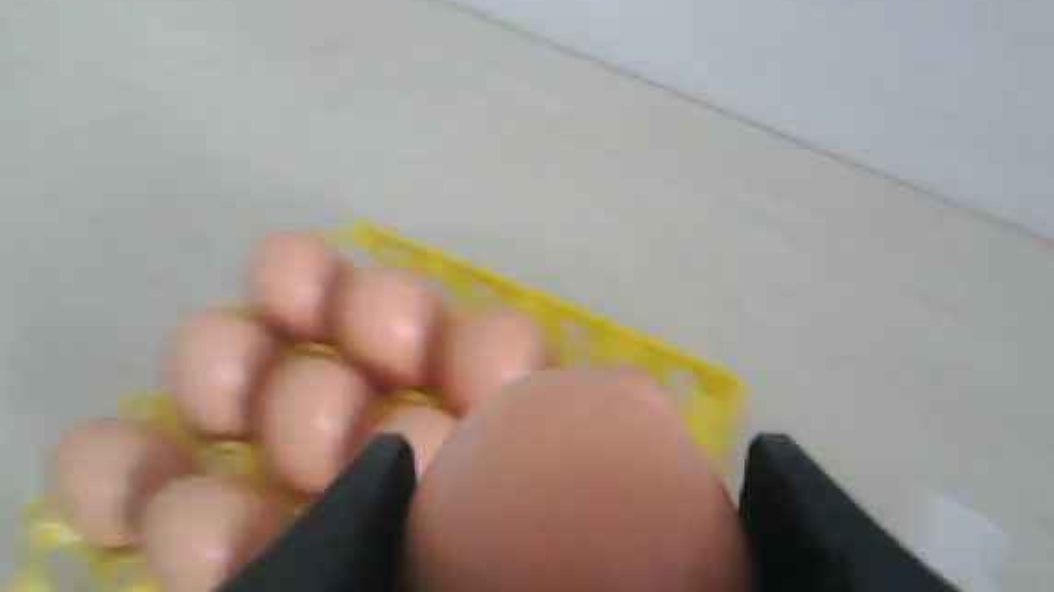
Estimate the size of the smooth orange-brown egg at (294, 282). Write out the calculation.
Physical span ≈ 4.1 cm
Endpoints: (282, 331), (307, 233)
Apparent span = √((307 − 282)² + (331 − 233)²) = 101 px
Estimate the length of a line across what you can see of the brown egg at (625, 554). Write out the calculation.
Physical span ≈ 3.8 cm
Endpoints: (404, 554), (749, 554)
Apparent span = 749 − 404 = 345 px
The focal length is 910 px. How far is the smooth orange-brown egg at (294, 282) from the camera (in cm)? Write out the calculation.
Depth = focal length × physical span ÷ apparent span = 910 × 4.1 ÷ 101 = 36.9 cm
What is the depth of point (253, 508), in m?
0.30
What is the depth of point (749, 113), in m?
0.49
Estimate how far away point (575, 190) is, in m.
0.48
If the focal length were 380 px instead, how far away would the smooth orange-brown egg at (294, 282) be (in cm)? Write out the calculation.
Depth = focal length × physical span ÷ apparent span = 380 × 4.1 ÷ 101 = 15.4 cm
